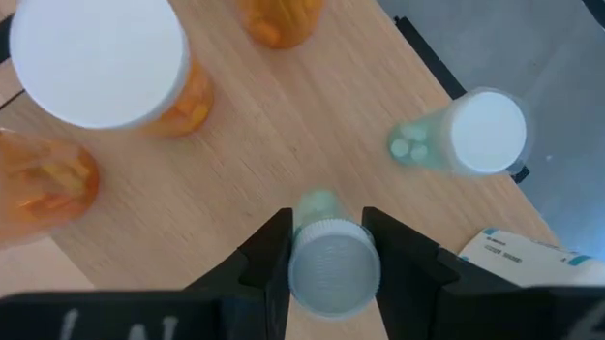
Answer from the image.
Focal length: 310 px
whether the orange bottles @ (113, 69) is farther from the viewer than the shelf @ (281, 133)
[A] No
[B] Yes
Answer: A
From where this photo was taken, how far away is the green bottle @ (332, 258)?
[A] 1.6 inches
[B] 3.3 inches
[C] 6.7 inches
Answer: B
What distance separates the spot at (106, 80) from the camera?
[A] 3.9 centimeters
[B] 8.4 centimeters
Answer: B
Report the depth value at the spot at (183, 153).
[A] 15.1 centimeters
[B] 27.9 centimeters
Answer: A
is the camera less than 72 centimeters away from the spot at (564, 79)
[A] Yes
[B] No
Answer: B
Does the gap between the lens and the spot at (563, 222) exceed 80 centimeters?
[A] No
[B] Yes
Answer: B
